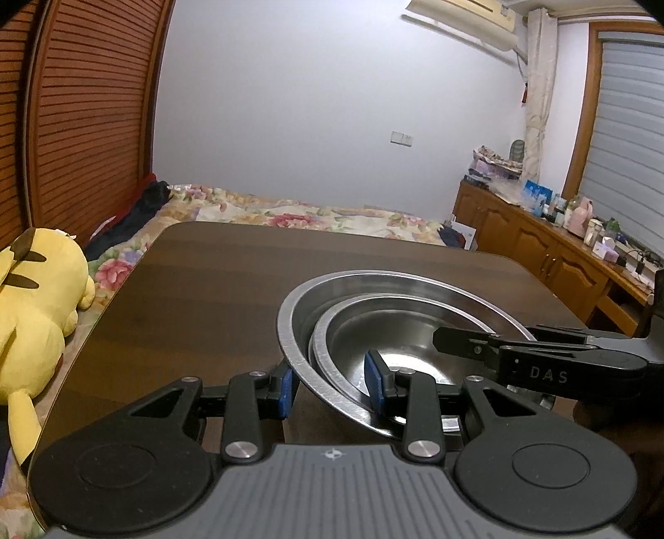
- How far does the point at 218,265 lie from the point of view of this shot, in centimeters? Reply in plain English.
- From where the picture was taken, the point at 218,265 is about 34.2 centimetres away.
- Estimate the camera's range to the point at 210,350. I need it in centimeters. Reply in plain English.
- The z-distance from the camera to the point at 210,350 is 22.9 centimetres.
- Which has more distance from the camera: the point at 196,393 or the point at 267,347? Reply in plain English.
- Comparing the point at 196,393 and the point at 267,347, the more distant object is the point at 267,347.
- Find the distance between the point at 599,230 and the camera. I need it in centimeters. Reply in plain English.
- Relative to the camera, the point at 599,230 sits at a depth of 114.5 centimetres.
- What depth would a depth sensor at the camera report for the point at 297,181, in centimeters? Reply in plain English.
- Measured from the camera, the point at 297,181 is 204.0 centimetres away.
- Depth to the point at 519,174, please. I need it in centimeters. Reply in plain English.
- The range from the camera to the point at 519,174 is 182.7 centimetres.
- Compute the norm of the vector from the point at 267,347 to the point at 297,181. I need it in centimeters. Reply in plain English.
- From the point at 267,347 to the point at 297,181 it is 196.6 centimetres.
